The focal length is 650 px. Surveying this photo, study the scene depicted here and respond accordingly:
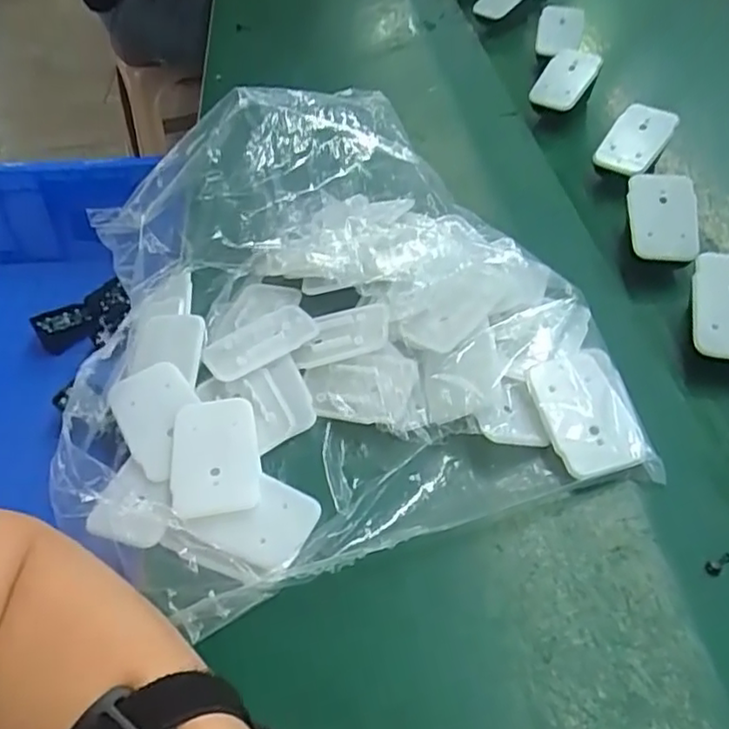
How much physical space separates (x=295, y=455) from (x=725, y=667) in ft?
0.715

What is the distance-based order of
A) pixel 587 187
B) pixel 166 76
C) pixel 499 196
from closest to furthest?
1. pixel 587 187
2. pixel 499 196
3. pixel 166 76

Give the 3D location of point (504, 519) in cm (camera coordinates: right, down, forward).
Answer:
(7.0, 7.8, 32.8)

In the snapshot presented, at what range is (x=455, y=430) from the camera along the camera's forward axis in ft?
1.102

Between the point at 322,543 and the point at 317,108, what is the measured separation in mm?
279

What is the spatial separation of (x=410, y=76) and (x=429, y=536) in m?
0.454

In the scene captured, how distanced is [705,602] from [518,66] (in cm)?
56.0

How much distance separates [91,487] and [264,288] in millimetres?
183

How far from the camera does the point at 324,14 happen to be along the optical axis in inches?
32.47

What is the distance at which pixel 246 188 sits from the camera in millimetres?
401

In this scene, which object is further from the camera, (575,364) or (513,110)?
(513,110)

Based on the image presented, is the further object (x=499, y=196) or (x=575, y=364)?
(x=499, y=196)

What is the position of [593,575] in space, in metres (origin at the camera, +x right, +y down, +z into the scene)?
(0.106, 0.097, 0.302)

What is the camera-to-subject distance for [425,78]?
601mm

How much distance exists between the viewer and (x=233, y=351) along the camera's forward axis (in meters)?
0.399

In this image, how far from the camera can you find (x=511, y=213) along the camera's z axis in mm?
543

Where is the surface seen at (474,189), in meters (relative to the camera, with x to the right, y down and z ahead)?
(0.097, -0.155, 0.579)

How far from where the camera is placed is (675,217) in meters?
0.422

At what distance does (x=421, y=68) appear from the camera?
23.85 inches

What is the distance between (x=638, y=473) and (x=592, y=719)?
0.118 meters

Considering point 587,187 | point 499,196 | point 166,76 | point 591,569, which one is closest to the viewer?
point 591,569

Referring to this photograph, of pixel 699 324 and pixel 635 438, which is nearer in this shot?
pixel 635 438

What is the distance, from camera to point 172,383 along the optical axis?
0.371 meters
